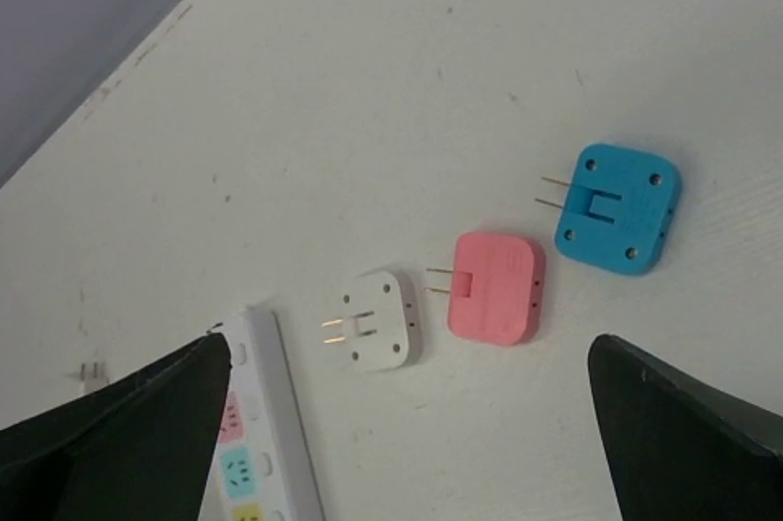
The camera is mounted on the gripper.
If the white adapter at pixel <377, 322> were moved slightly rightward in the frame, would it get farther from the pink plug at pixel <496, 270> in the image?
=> no
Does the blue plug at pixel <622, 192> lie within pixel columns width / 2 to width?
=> yes
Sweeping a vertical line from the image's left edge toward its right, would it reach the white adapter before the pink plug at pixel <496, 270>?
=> yes
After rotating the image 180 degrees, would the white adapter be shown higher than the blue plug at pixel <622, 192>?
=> yes
